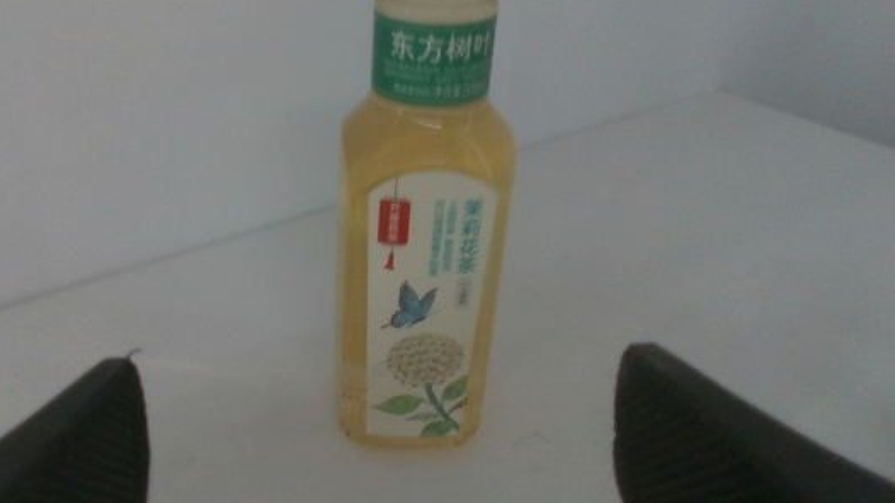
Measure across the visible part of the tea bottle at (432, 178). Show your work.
Real size ≈ 5.7 cm
Edges: (343, 177), (512, 180)
Size in pixels = √((512 − 343)² + (180 − 177)²) = 169 px
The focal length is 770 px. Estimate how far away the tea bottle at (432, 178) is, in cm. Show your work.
Depth = focal length × real size / size in pixels = 770 × 5.7 / 169 = 26.0 cm
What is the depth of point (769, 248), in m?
0.46
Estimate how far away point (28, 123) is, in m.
0.36
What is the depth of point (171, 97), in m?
0.39
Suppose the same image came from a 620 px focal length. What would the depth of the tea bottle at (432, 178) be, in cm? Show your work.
Depth = focal length × real size / size in pixels = 620 × 5.7 / 169 = 20.9 cm
